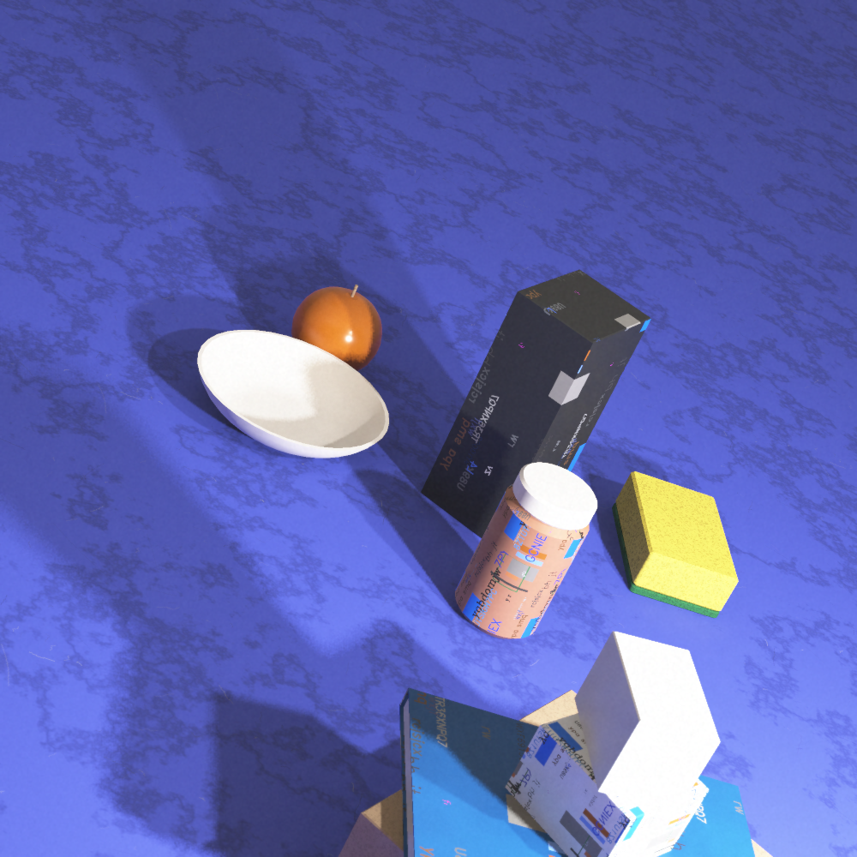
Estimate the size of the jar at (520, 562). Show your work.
Real span ~ 12.1 cm
Endpoints: (485, 632), (567, 470)
Span in the image = sqrt((567 - 485)**2 + (632 - 470)**2) = 182 px
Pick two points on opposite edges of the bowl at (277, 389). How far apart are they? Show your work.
Real span ~ 14.5 cm
Endpoints: (198, 357), (384, 434)
Span in the image = sqrt((384 - 198)**2 + (434 - 357)**2) = 201 px
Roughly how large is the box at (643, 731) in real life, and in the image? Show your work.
Real span ~ 8.4 cm
Endpoints: (627, 797), (666, 645)
Span in the image = sqrt((666 - 627)**2 + (797 - 645)**2) = 157 px
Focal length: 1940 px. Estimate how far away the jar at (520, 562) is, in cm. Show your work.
Distance from the camera = focal length * real span / span in the image = 1940 * 12.1 / 182 = 129.0 cm
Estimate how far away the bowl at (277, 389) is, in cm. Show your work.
Distance from the camera = focal length * real span / span in the image = 1940 * 14.5 / 201 = 140.0 cm
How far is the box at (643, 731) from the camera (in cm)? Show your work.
Distance from the camera = focal length * real span / span in the image = 1940 * 8.4 / 157 = 103.8 cm
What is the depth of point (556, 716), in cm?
111.8
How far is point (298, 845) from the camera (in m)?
1.060
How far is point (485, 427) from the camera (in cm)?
137.0
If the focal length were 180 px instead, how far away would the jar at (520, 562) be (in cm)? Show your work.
Distance from the camera = focal length * real span / span in the image = 180 * 12.1 / 182 = 12.0 cm
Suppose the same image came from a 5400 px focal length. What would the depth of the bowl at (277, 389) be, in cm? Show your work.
Distance from the camera = focal length * real span / span in the image = 5400 * 14.5 / 201 = 389.6 cm
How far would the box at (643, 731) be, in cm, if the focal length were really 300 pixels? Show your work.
Distance from the camera = focal length * real span / span in the image = 300 * 8.4 / 157 = 16.1 cm
